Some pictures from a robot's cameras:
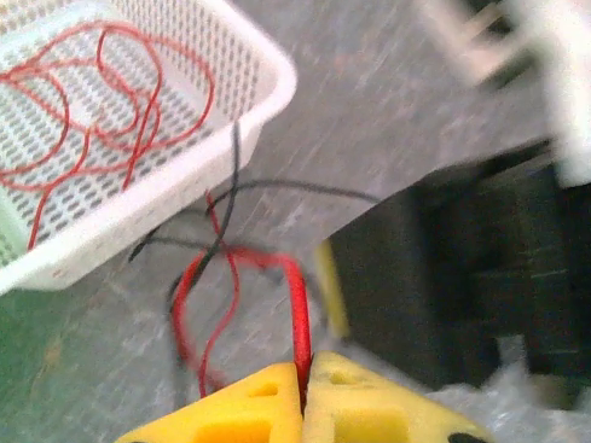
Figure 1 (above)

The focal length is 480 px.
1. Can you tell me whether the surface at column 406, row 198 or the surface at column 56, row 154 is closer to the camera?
The surface at column 406, row 198
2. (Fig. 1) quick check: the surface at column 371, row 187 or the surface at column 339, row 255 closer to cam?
The surface at column 339, row 255
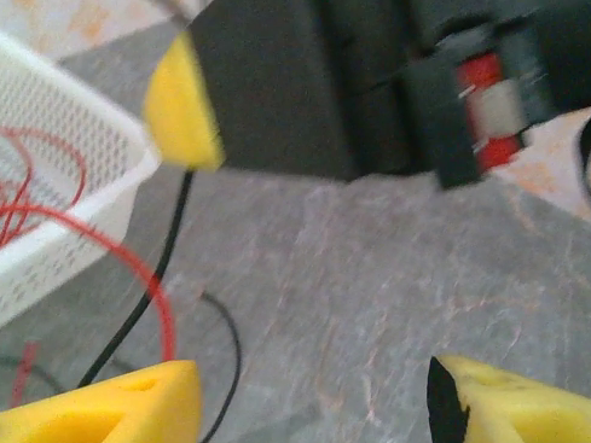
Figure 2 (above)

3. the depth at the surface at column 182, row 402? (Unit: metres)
0.086 m
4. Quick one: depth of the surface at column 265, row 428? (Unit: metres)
0.337 m
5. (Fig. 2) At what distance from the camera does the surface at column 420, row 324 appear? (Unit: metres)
0.406 m
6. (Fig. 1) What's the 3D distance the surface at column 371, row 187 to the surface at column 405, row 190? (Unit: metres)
0.282 m
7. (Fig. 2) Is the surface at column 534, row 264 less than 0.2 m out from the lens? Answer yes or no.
No
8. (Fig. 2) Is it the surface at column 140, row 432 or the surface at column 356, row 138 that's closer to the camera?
The surface at column 140, row 432
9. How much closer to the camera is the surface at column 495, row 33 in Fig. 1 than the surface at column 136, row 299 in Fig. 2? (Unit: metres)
0.270 m
